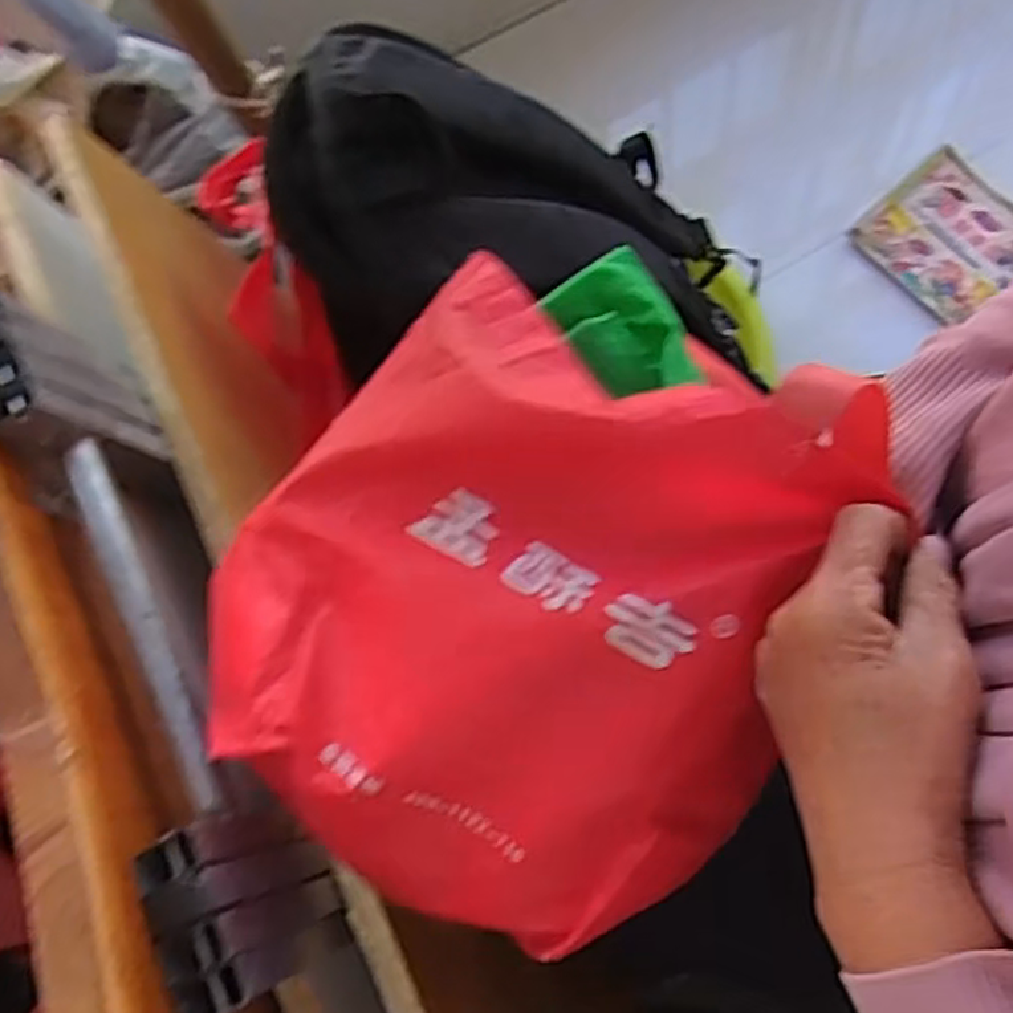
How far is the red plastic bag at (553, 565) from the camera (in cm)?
38.1
